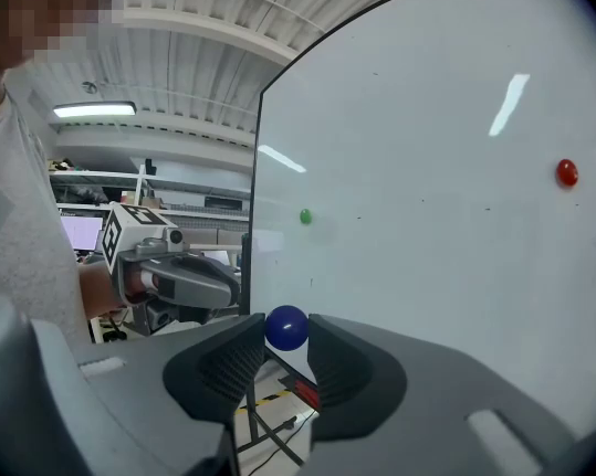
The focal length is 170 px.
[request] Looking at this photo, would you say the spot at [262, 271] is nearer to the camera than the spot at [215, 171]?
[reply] yep
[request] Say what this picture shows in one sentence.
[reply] The picture shows a gripper holding a small blue ball near a large whiteboard in an indoor workspace, with a person and another gripper device on the left.
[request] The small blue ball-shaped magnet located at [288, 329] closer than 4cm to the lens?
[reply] nope
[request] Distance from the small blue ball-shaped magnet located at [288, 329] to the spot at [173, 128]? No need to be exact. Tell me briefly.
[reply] Somewhere around 288cm.
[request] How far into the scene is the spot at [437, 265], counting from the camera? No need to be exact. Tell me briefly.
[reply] Approximately 17cm.
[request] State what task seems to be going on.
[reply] Someone seems to be using a hand-held gripper to place a blue ball-shaped magnet on a whiteboard or remove it from there.
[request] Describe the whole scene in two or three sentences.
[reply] A gripper in the foreground holds a small dark blue ball between its black fingertips, facing a large whiteboard with a green and a red round object on it. On the left, a person in a light grey shirt has a second gripper device with black-and-white markers at their hand. Behind them are shelves, a lit screen and a white ceiling with a bright light fixture.
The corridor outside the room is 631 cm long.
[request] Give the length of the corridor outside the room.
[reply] The corridor outside the room is 631 cm long.
